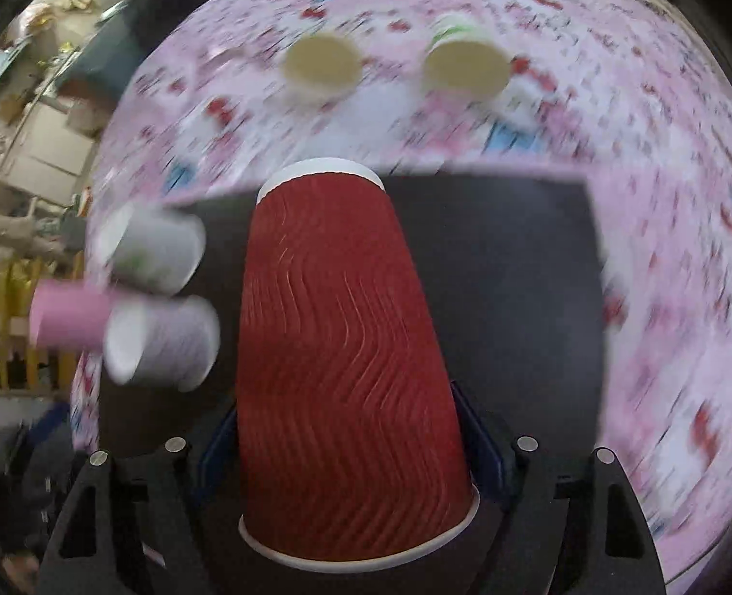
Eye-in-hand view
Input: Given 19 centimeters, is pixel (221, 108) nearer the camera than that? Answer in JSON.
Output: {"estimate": false}
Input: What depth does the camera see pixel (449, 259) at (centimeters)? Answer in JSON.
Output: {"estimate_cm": 18.6}
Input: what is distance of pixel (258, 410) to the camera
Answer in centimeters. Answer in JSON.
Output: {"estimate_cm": 7.4}
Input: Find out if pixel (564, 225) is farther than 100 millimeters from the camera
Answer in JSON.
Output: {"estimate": true}
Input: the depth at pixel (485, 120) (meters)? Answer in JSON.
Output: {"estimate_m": 0.199}
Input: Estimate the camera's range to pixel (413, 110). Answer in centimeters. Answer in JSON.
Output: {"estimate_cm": 21.6}
